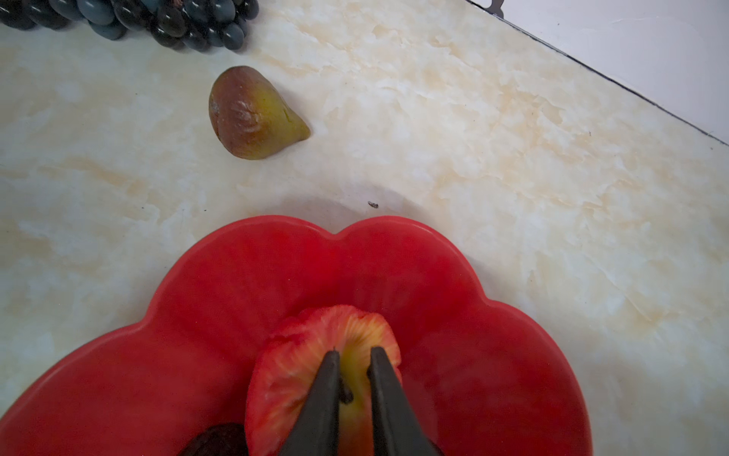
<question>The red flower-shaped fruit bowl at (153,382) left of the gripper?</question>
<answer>yes</answer>
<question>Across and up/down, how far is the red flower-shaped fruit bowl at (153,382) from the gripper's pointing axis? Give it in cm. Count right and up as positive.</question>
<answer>(-9.0, -2.3)</answer>
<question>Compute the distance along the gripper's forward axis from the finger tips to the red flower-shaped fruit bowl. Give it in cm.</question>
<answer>0.8</answer>
